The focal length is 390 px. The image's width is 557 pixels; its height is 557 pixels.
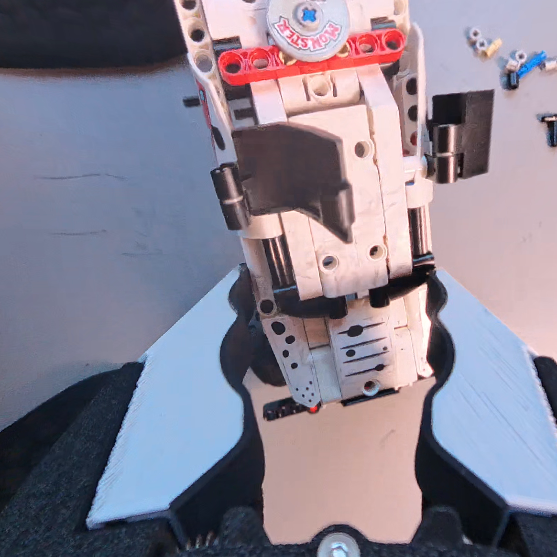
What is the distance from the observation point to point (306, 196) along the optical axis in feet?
0.39

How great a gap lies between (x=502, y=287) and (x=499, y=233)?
0.04 m

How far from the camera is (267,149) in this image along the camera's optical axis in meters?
0.12

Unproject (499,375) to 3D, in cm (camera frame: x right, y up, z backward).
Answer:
(5.0, -2.2, -7.8)

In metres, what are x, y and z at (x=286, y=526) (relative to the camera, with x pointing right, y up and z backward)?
(0.007, -0.158, -0.234)

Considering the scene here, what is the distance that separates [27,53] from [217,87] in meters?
0.23

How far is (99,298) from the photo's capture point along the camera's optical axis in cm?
27.3

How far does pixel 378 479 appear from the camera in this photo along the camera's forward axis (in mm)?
228

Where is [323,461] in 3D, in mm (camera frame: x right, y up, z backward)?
(31, -118, -235)

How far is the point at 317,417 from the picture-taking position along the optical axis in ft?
0.79

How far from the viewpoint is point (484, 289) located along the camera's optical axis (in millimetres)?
231

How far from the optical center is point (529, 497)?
5.4 centimetres

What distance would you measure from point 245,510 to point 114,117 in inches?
11.19

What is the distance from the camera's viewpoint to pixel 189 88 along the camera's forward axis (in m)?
0.28

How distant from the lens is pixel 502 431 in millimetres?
65
